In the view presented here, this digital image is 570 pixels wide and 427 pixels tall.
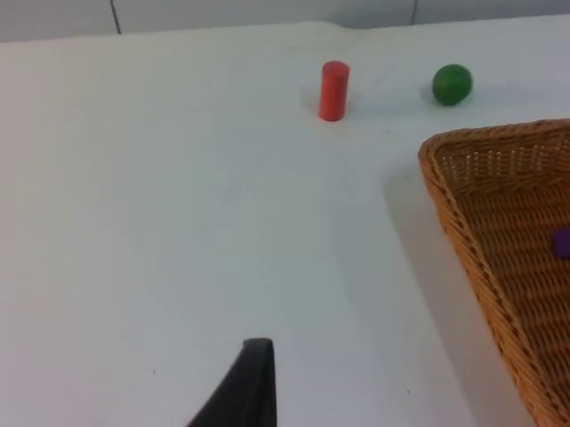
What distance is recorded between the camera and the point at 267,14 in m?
0.760

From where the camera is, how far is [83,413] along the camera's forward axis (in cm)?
40.4

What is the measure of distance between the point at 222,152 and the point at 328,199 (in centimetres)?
13.2

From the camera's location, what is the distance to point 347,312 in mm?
460

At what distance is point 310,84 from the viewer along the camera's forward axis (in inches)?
26.61

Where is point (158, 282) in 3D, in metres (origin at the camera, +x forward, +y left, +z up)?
(0.480, 0.114, -0.052)

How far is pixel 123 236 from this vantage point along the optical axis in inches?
20.24

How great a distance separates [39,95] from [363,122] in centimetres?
38.7

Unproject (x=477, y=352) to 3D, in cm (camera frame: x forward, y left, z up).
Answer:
(43.6, -15.0, -10.3)

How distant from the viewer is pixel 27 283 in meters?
0.479

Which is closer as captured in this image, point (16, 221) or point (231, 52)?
point (16, 221)

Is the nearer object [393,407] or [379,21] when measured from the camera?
[393,407]

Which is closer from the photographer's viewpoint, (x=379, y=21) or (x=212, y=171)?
(x=212, y=171)

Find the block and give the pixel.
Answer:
(561,243)

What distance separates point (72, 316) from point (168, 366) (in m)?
0.097

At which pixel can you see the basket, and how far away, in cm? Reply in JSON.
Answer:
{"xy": [499, 135], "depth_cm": 51.3}

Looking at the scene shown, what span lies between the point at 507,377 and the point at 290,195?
0.837 ft

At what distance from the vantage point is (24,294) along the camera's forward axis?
472 millimetres

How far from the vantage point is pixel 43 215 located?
53.1 cm
